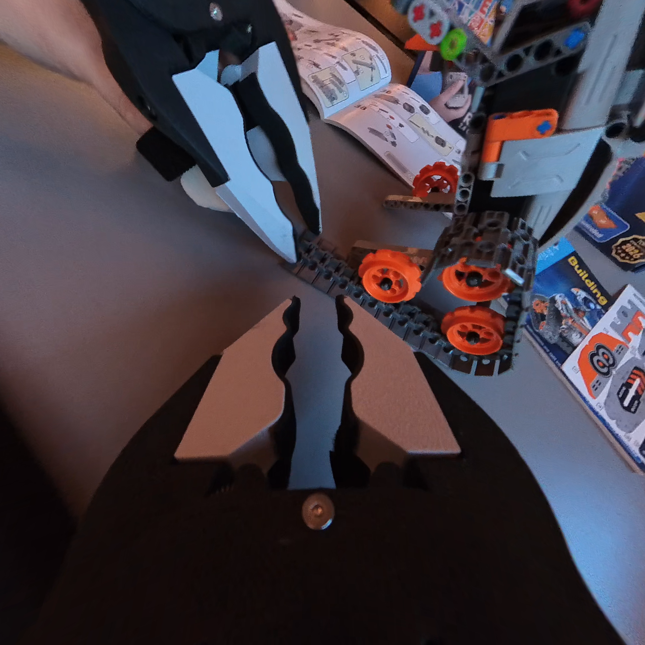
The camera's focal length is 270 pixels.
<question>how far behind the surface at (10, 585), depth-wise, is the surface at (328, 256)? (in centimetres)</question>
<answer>9.9 centimetres</answer>
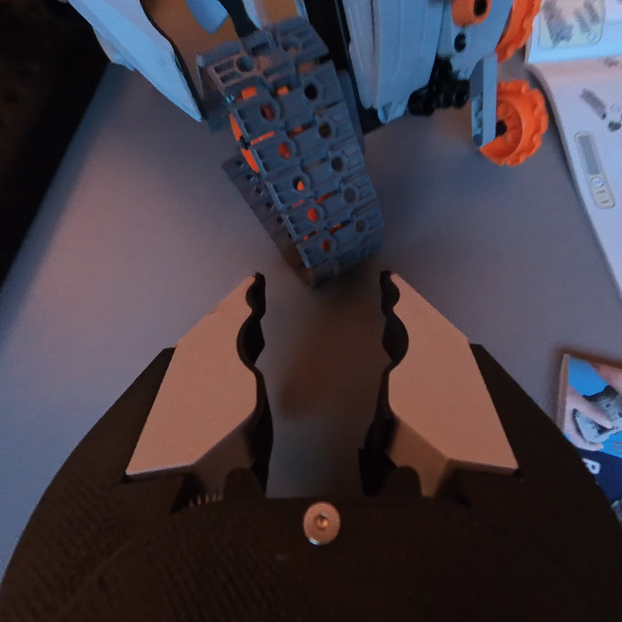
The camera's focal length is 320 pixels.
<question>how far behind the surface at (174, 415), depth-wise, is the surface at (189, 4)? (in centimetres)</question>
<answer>10.1 centimetres</answer>
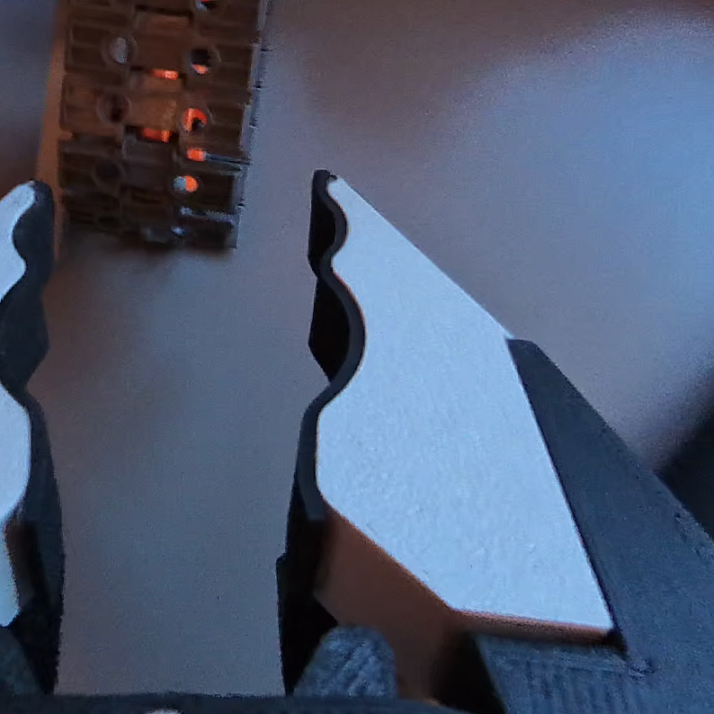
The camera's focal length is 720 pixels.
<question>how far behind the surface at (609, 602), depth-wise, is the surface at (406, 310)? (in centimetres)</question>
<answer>2.8 centimetres</answer>
